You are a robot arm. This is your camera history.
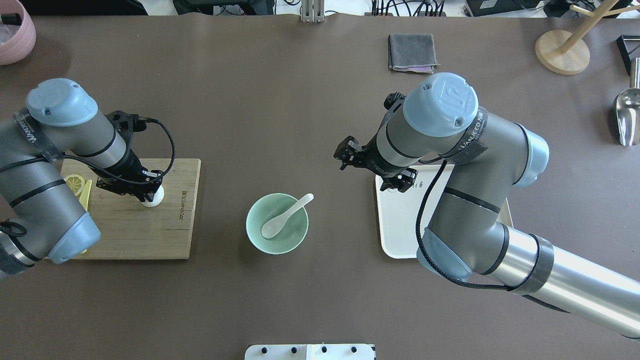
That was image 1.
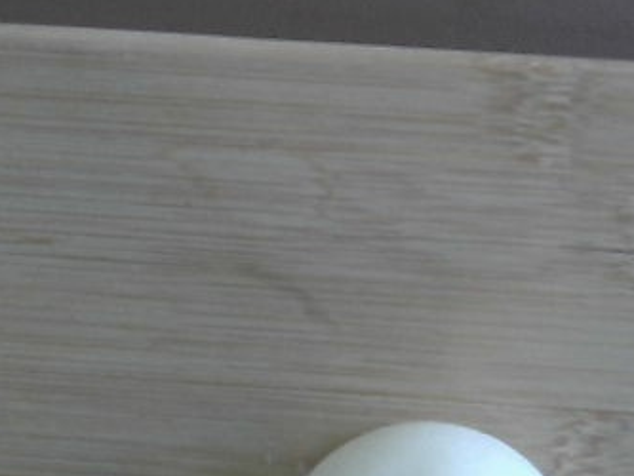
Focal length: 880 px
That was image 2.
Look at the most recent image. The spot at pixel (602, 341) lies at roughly 6.4 in from the camera.
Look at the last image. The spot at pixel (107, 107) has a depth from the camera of 6.5 in.
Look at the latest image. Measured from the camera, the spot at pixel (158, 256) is 6.6 in away.
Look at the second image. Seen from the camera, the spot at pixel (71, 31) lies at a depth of 6.4 in.
